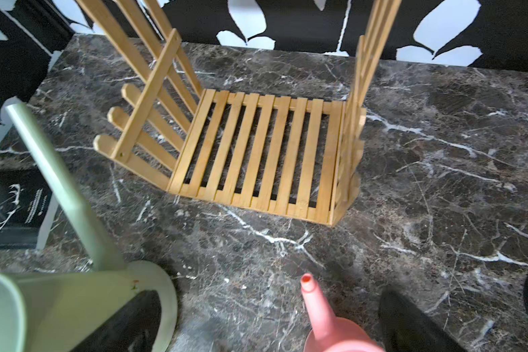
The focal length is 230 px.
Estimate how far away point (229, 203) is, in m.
0.374
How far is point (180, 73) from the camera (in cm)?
52.2
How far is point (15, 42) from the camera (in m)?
0.548
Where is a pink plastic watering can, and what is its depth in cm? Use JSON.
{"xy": [340, 345], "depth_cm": 20.7}
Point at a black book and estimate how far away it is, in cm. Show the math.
Position in the image: (2, 215)
Edge pixels: (1, 171), (1, 249)
Apparent size = 249 − 171 = 78 px
Actual size ≈ 15.5 cm
Depth = focal length × actual size / apparent size = 230 × 15.5 / 78 = 45.7 cm
